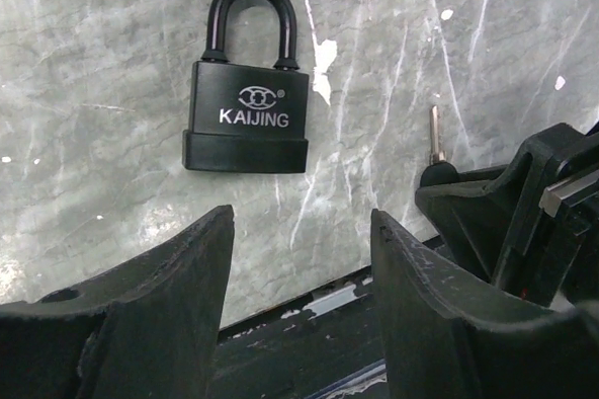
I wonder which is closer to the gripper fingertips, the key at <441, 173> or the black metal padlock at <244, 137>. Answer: The black metal padlock.
